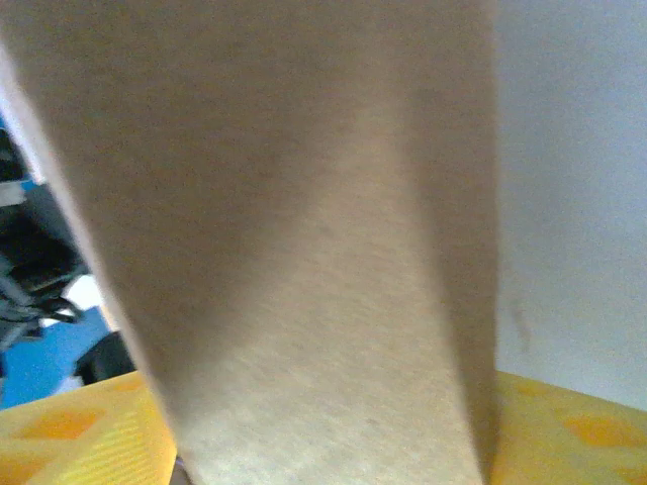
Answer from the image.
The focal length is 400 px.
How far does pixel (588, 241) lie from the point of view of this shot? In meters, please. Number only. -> 0.085
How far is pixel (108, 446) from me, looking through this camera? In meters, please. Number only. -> 0.062
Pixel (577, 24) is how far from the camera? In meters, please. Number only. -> 0.071
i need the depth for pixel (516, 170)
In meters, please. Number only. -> 0.092
